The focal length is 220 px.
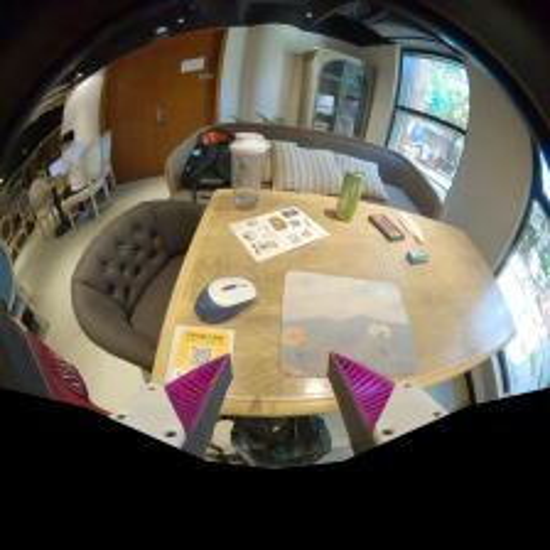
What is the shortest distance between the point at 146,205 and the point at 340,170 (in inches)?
46.46

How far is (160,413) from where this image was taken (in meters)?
0.07

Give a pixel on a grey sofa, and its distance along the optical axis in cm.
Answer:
(128, 266), 62.8 cm

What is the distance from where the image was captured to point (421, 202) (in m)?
1.22

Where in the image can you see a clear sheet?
[344,320]

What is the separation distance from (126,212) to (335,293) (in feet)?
2.47

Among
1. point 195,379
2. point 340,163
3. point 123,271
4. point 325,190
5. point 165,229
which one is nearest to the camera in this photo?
point 195,379

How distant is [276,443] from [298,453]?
3.95 inches

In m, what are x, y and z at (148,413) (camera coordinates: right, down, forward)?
(-0.058, 0.063, 0.068)

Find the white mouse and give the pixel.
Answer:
[232,290]

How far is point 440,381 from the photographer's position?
0.889ft

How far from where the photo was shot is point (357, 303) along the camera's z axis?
1.285ft

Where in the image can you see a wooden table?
(369,259)

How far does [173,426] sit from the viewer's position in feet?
0.21

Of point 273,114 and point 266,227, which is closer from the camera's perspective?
point 266,227

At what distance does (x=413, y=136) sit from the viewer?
1.57 metres

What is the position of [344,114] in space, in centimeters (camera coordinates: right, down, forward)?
(94.8, -218.4, 219.3)

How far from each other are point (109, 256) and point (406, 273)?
2.861 ft

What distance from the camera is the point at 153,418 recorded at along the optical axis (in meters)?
0.07

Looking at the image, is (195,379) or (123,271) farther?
(123,271)

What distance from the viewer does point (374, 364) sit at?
0.30 meters
